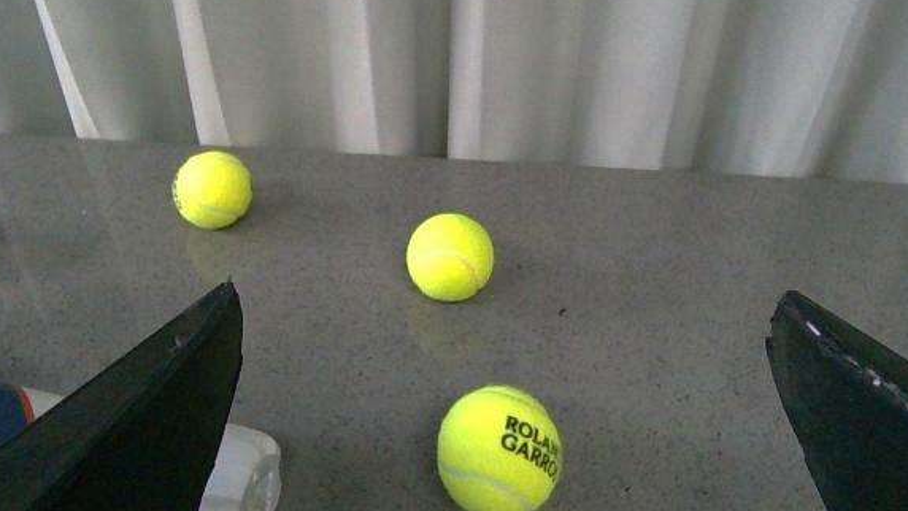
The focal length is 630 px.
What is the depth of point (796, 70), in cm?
62.3
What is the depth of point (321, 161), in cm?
68.9
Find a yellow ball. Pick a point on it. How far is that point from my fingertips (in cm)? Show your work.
Where the fingertips would meet: at (493, 305), depth ≈ 10.0 cm
Yellow ball: at (497, 449), depth ≈ 32.3 cm
Forward = object depth − fingertip depth = 32.3 − 10.0 = 22.3 cm
Right of the fingertips ≈ 2.0 cm
Down from the fingertips ≈ 12.5 cm
Distance = √(forward² + right² + down²) = √(22.3² + 2.0² + 12.5²) = 25.6 cm
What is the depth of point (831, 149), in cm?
69.4
